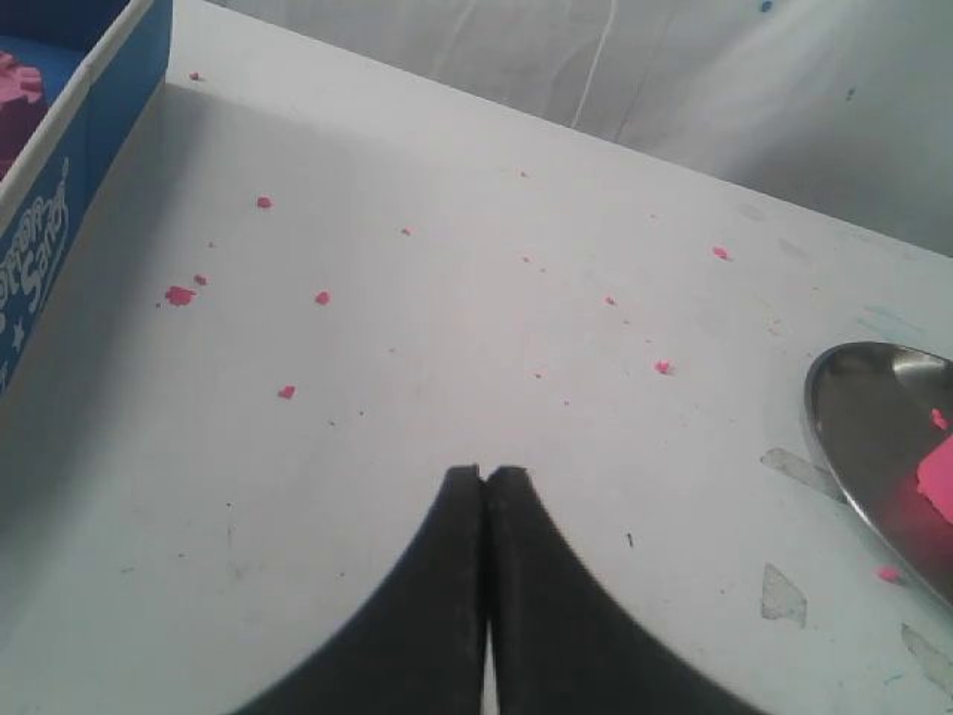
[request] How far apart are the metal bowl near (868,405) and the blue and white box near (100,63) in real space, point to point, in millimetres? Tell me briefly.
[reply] The distance is about 462 millimetres.
